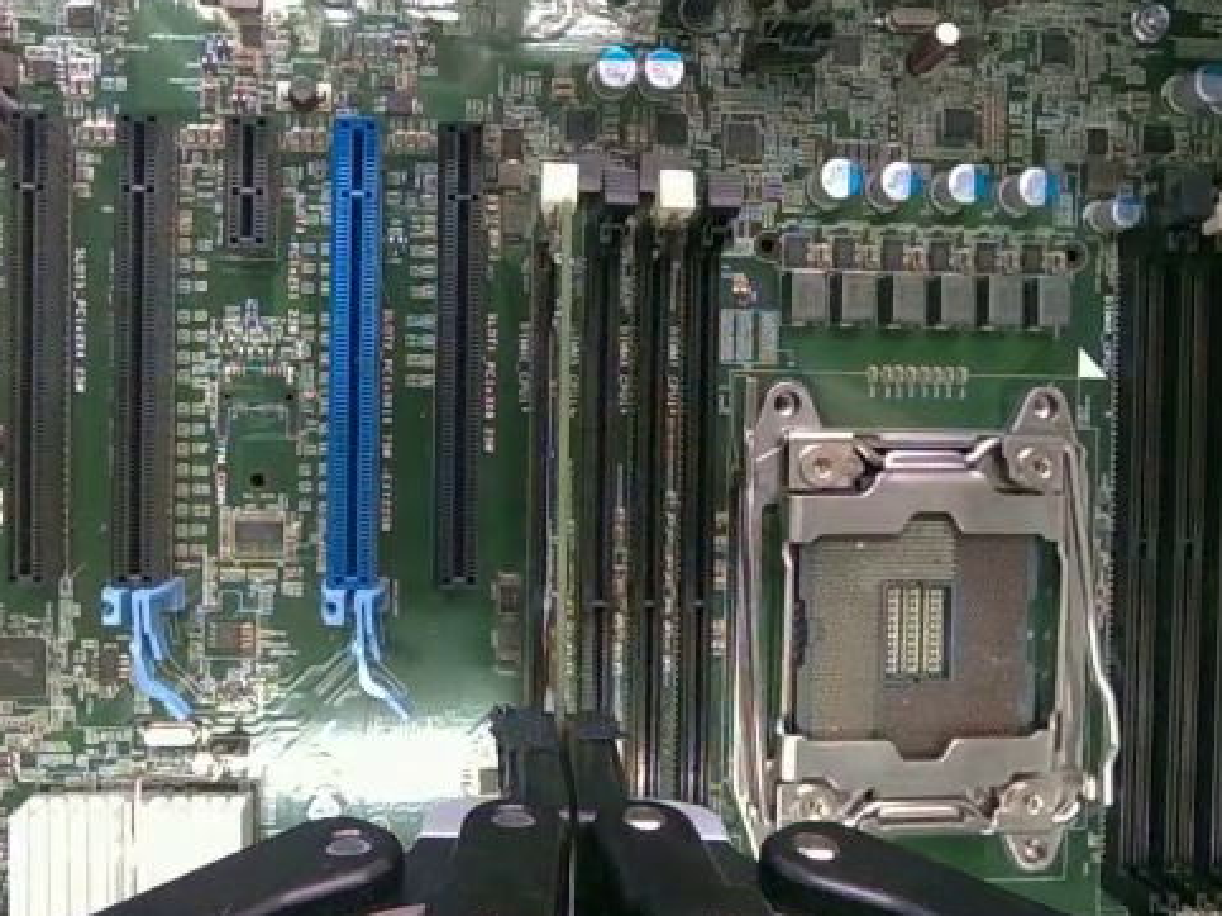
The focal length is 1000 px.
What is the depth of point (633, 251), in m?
0.20
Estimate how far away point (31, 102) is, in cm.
19.5
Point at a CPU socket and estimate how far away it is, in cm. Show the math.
Pixel: (919, 694)
Endpoints: (921, 831), (929, 431)
Size in the image = sqrt((929 - 921)^2 + (831 - 431)^2) = 400 px
Actual size: about 8.3 cm
Distance from the camera = focal length * actual size / size in the image = 1000 * 8.3 / 400 = 20.8 cm
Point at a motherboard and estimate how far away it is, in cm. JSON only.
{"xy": [312, 342], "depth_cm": 20.0}
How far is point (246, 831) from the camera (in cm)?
19.6
